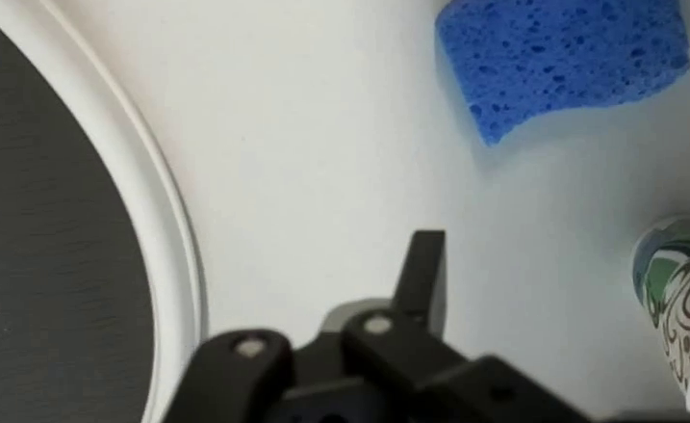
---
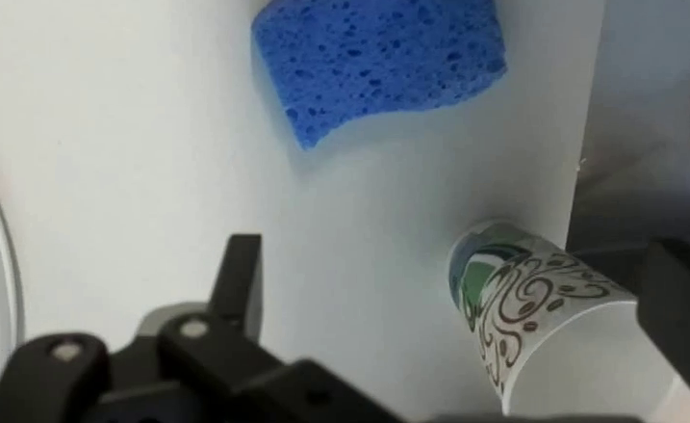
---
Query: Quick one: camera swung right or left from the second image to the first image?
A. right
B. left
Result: B. left
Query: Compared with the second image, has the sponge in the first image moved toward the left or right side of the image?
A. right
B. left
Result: A. right
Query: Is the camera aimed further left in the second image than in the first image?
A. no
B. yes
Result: A. no
